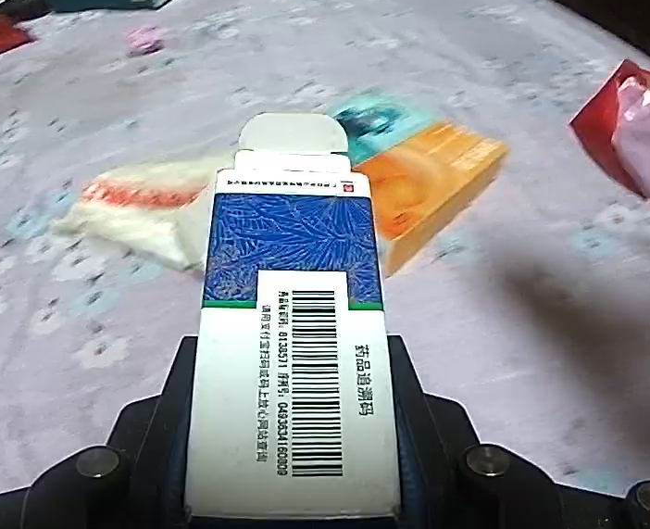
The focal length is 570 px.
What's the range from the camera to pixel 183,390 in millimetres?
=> Somewhere near 96 mm.
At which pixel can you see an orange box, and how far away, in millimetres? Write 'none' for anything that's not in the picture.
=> 436,185, 255 mm
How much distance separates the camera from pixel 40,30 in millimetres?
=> Around 515 mm.
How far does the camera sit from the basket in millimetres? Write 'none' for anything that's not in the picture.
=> none
